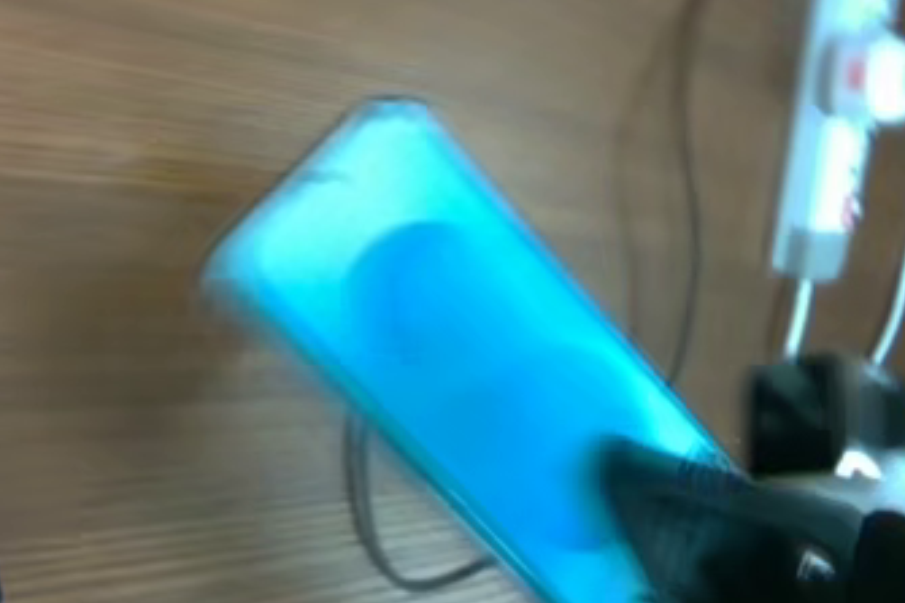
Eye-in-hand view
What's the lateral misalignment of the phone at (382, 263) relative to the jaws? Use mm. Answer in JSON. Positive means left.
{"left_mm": 11}
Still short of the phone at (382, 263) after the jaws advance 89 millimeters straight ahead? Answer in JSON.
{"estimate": true}
